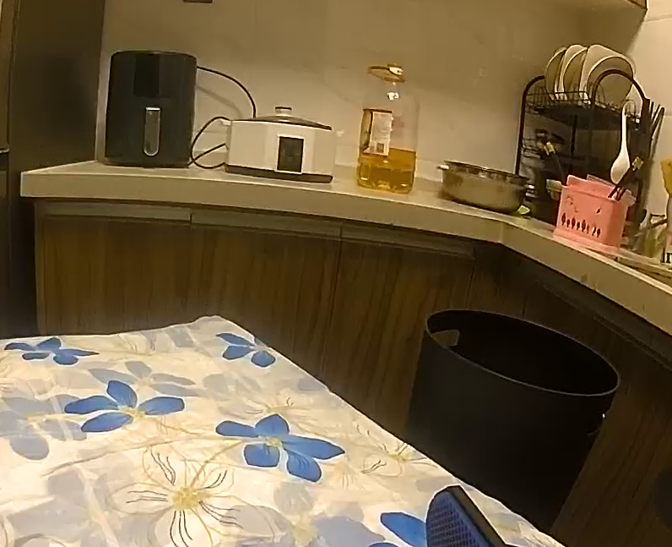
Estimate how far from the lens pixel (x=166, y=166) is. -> It's about 1.217 m away.
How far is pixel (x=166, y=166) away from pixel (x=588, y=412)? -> About 1.086 m.
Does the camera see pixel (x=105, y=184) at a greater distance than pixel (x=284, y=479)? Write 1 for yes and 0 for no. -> 1
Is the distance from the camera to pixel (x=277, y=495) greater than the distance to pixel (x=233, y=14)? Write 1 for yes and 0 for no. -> 0
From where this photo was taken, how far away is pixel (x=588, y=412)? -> 0.430 m from the camera.
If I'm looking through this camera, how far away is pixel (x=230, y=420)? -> Depth: 0.420 m.
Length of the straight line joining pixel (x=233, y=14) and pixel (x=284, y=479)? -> Roughly 1.409 m in a straight line.
